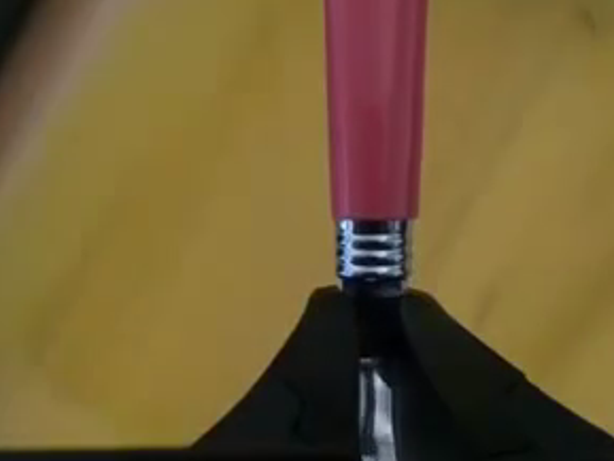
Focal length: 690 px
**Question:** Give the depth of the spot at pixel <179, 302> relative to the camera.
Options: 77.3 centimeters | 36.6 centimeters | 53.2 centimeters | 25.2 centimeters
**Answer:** 25.2 centimeters

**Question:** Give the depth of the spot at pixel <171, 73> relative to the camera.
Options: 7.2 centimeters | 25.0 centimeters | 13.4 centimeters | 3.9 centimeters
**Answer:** 25.0 centimeters

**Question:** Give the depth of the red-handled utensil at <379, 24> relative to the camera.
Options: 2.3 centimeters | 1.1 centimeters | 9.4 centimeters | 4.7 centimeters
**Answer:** 9.4 centimeters

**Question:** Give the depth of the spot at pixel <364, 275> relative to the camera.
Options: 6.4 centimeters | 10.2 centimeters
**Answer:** 10.2 centimeters

